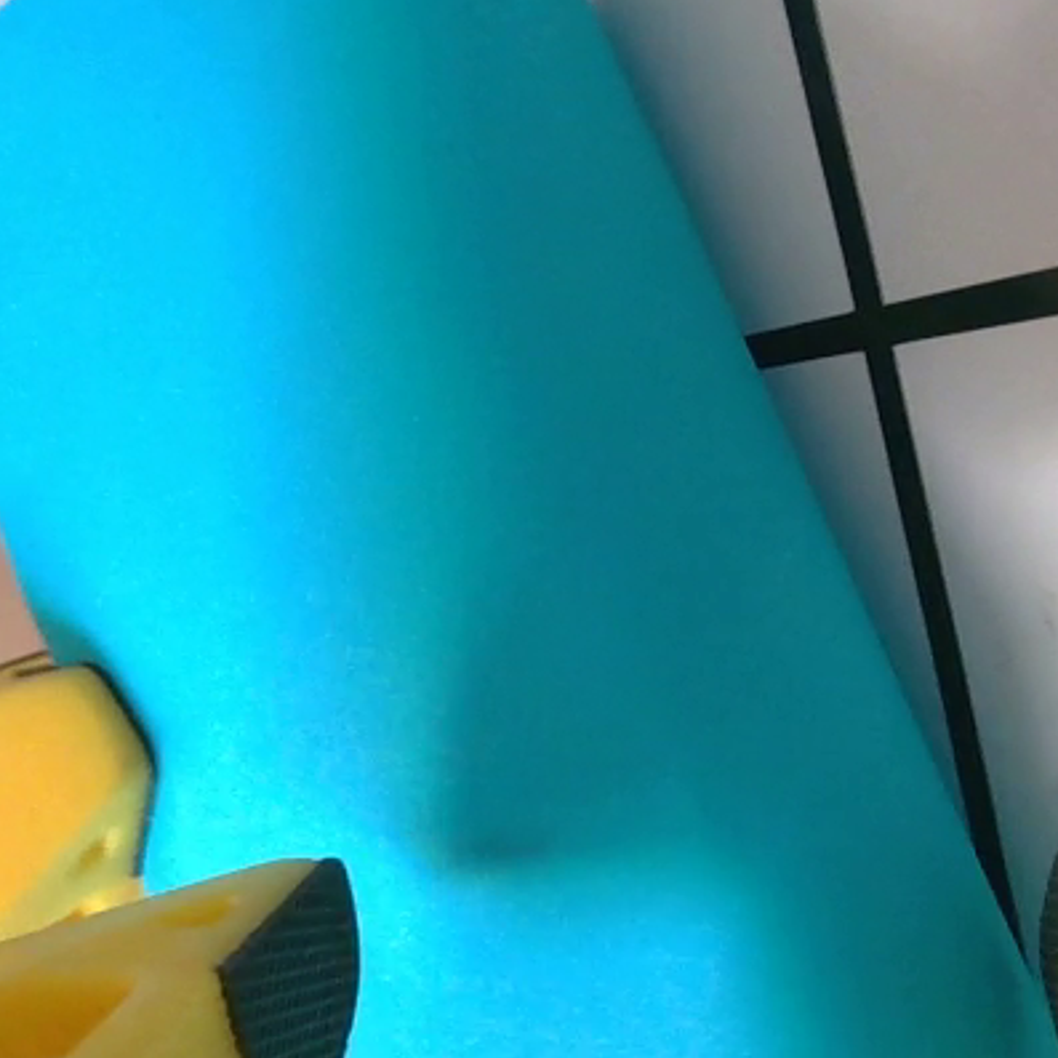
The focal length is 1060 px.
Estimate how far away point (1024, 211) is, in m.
0.088
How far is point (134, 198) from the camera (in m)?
0.099
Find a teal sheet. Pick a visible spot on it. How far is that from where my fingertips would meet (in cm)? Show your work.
Where the fingertips would meet: at (699, 906), depth ≈ 9.3 cm
Teal sheet: at (377, 438), depth ≈ 9.8 cm
Forward = object depth − fingertip depth = 9.8 − 9.3 = 0.5 cm
Right of the fingertips ≈ -3.0 cm
Down from the fingertips ≈ -4.2 cm
Distance = √(forward² + right² + down²) = √(0.5² + (-3.0)² + (-4.2)²) = 5.2 cm
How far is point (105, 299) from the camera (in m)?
0.104
